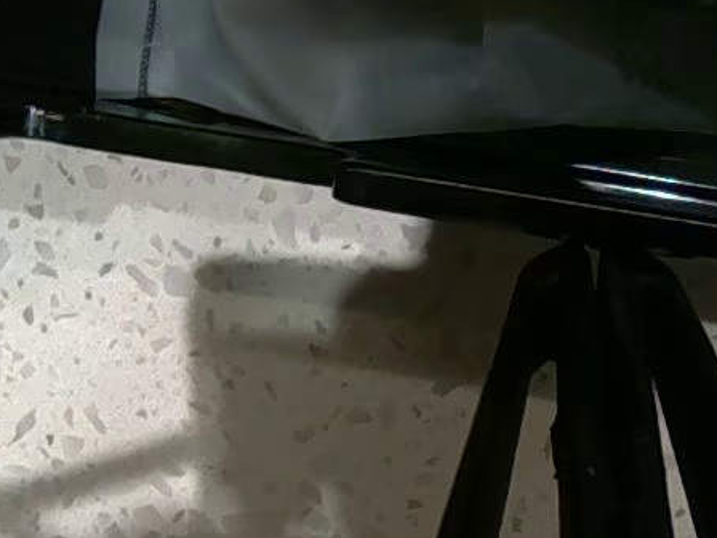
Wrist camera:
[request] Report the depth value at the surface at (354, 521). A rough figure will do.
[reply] The distance from the camera to the surface at (354, 521) comes out to 7 inches.
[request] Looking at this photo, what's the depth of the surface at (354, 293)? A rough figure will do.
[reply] In camera coordinates, the surface at (354, 293) has a depth of 7 inches.
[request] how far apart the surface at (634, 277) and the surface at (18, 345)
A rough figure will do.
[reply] As the crow flies, the surface at (634, 277) to the surface at (18, 345) is 5 inches.
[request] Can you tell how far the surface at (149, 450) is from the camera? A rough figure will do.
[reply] The scene depth at the surface at (149, 450) is 7 inches.
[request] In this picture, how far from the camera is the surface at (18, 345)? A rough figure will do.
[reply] The distance from the camera to the surface at (18, 345) comes out to 7 inches.
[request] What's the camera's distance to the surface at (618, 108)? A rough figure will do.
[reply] Measured from the camera, the surface at (618, 108) is 5 inches away.
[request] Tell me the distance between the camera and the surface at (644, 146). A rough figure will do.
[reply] From the viewpoint of this photo, the surface at (644, 146) is 5 inches away.
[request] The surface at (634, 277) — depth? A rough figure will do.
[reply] Seen from the camera, the surface at (634, 277) lies at a depth of 5 inches.
